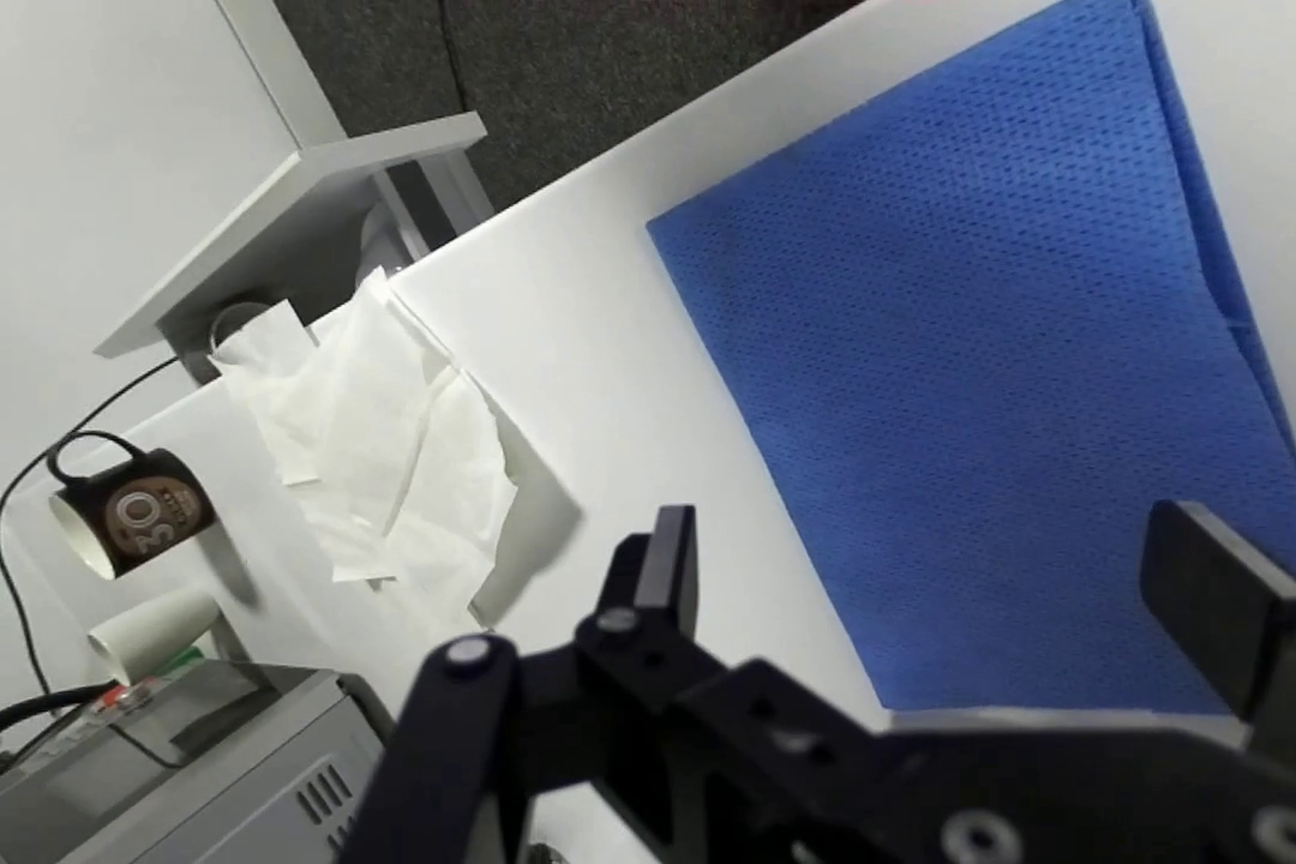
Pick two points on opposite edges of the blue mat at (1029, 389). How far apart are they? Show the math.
Physical size ≈ 24.7 cm
Endpoints: (883, 94), (1190, 713)
Size in pixels = √((1190 − 883)² + (713 − 94)²) = 691 px
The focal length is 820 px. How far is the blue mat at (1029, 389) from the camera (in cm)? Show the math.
Depth = focal length × physical size ÷ size in pixels = 820 × 24.7 ÷ 691 = 29.3 cm
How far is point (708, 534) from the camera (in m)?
0.412
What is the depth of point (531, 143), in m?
1.570
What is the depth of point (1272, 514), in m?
0.258
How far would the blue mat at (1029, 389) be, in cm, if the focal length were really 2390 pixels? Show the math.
Depth = focal length × physical size ÷ size in pixels = 2390 × 24.7 ÷ 691 = 85.4 cm
